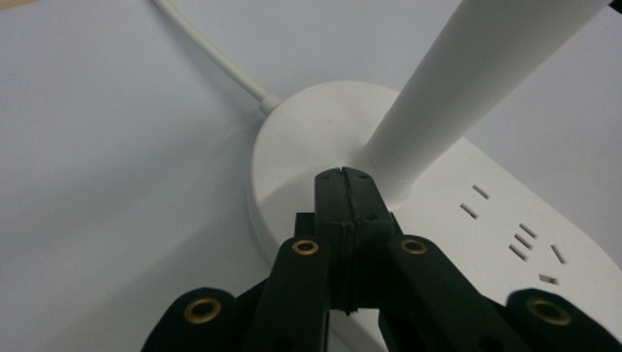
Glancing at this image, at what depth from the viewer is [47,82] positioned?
5.83 inches

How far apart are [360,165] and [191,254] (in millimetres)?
76

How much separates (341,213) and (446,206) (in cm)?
6.8

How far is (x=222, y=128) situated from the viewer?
157 mm

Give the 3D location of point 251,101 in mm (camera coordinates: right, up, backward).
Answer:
(-31, 39, -168)

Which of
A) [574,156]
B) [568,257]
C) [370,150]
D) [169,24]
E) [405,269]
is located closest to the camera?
[405,269]

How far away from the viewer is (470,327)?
5.0 cm

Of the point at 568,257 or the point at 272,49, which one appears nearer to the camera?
the point at 568,257

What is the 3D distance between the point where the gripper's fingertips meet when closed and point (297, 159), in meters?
0.023

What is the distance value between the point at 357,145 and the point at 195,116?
0.268 ft

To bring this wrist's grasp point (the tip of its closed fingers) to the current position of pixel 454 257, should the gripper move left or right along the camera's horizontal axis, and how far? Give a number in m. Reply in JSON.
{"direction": "right", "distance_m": 0.044}

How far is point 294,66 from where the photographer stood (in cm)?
18.7

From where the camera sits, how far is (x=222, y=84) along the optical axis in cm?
16.9

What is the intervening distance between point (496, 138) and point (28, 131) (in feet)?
0.801

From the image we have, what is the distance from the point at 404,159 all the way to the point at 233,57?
12.5cm

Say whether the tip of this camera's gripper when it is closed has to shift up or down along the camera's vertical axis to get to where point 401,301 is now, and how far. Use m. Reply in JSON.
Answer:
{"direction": "down", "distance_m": 0.018}

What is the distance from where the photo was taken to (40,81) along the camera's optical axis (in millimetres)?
148

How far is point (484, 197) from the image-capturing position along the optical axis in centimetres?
13.5

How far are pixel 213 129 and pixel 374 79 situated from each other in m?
0.103

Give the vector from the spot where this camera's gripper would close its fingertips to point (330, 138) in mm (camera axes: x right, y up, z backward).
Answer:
(-2, 23, -17)

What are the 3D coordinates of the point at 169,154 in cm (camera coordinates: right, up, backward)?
(-6.5, 1.0, -14.5)

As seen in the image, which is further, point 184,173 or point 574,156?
point 574,156

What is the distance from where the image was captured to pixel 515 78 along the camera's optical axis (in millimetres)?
70

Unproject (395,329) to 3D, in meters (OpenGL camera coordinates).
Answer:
(0.018, -0.033, -0.069)

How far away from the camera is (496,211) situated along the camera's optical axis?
5.20 inches

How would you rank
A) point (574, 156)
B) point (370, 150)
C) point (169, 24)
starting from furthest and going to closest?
1. point (574, 156)
2. point (169, 24)
3. point (370, 150)

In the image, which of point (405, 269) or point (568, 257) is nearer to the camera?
point (405, 269)
